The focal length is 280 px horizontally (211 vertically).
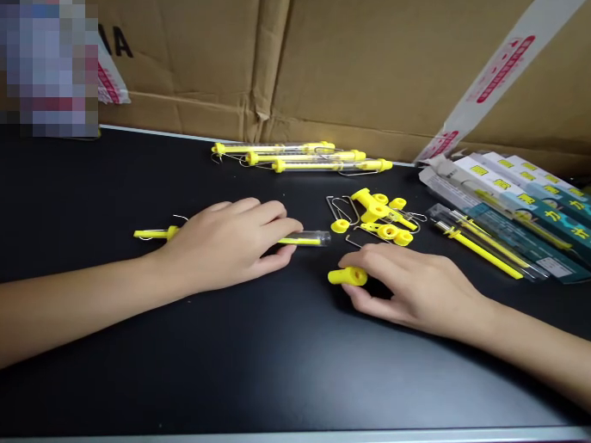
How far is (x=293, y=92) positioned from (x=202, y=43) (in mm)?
112

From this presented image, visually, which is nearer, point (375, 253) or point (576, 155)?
point (375, 253)

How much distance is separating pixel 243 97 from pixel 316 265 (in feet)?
0.894

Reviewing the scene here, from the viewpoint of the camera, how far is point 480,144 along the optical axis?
40.8 centimetres

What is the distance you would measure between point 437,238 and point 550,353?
6.31 inches

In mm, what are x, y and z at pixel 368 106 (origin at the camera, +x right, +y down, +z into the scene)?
(90, -189, 352)

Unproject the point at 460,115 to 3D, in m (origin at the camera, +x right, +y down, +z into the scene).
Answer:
(0.208, -0.177, 0.364)

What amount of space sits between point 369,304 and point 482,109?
1.128 feet

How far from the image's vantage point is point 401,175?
0.406m

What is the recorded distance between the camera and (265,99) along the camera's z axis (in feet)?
1.096

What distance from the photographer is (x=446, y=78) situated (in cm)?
32.0

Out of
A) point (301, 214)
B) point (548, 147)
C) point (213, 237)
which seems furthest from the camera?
point (548, 147)

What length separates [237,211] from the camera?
230 mm

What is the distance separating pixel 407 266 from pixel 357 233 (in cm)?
10.0

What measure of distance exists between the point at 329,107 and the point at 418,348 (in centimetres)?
35.2

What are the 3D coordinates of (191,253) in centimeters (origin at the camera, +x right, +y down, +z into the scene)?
(-7.9, 3.2, 20.8)

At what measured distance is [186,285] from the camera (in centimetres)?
20.9

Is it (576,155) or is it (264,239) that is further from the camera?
(576,155)

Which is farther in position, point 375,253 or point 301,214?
point 301,214

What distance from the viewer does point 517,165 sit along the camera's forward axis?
0.377 metres

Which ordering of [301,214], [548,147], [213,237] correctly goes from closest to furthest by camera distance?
1. [213,237]
2. [301,214]
3. [548,147]

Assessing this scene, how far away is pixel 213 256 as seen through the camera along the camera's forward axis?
21.1cm

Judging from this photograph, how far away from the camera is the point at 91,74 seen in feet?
1.016
